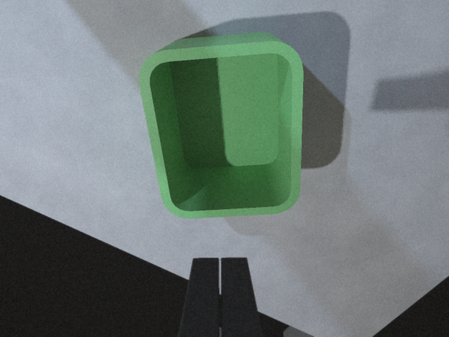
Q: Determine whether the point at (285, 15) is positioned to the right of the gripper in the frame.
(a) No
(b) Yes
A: b
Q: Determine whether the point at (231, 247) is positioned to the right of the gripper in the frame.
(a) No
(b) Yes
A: b
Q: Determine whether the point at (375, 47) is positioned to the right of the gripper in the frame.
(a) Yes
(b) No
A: a
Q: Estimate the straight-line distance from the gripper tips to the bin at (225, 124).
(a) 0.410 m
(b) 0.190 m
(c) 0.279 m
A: b
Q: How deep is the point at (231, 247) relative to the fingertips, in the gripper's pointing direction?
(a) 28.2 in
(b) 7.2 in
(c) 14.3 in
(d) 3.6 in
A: b
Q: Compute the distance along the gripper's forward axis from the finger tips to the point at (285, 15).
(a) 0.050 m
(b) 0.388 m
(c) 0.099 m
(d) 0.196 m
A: d
